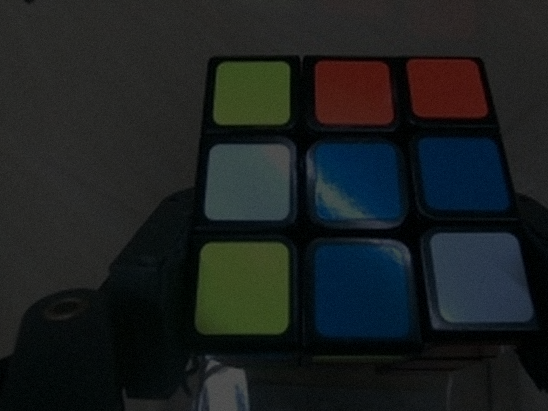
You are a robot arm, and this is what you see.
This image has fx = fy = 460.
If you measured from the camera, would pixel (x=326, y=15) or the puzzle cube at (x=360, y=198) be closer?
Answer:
the puzzle cube at (x=360, y=198)
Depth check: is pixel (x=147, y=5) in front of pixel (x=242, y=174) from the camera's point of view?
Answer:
no
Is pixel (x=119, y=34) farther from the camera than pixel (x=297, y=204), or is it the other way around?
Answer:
pixel (x=119, y=34)
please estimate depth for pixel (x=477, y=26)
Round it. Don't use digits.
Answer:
nineteen centimetres
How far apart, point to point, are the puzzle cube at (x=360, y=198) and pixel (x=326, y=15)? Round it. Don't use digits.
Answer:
fourteen centimetres
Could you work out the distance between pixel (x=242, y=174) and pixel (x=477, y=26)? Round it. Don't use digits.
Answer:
sixteen centimetres
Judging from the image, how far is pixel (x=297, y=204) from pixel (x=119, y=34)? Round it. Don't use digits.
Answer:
sixteen centimetres
